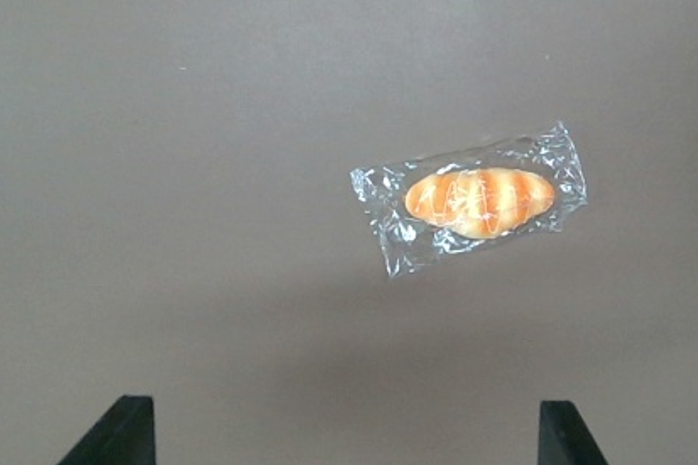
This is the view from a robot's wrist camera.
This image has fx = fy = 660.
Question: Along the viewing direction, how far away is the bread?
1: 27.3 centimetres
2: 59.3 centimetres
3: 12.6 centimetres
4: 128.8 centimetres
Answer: 2

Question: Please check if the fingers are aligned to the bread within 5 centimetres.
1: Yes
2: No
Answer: 2

